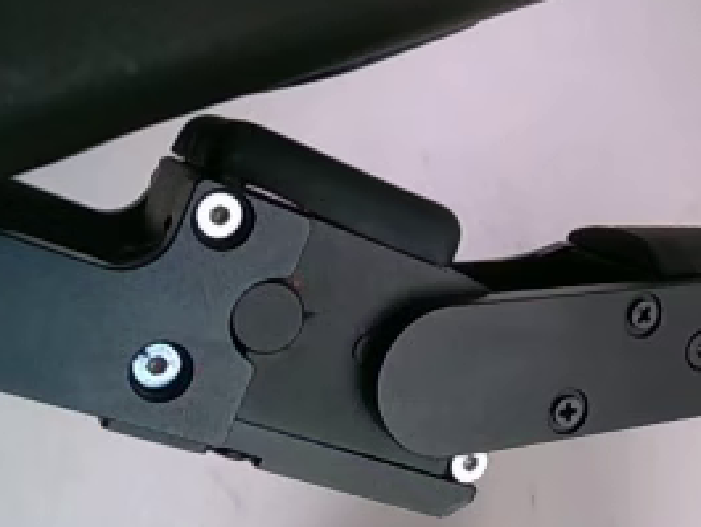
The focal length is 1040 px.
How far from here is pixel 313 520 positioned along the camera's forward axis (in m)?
0.239

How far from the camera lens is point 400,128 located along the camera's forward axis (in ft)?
0.903

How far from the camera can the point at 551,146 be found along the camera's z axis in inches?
13.20

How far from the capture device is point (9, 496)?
0.595ft

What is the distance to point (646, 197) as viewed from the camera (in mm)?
389

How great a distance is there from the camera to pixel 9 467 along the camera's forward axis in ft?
0.596

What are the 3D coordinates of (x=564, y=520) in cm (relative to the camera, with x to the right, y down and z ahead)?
(6.8, 8.1, 32.7)

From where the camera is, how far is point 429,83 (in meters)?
0.286

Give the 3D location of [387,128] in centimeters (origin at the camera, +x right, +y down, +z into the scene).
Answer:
(1.0, -3.5, 27.1)

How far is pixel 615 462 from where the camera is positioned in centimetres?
35.6

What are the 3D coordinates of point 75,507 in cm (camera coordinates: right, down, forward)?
(-4.7, 4.2, 19.1)

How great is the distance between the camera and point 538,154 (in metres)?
0.329
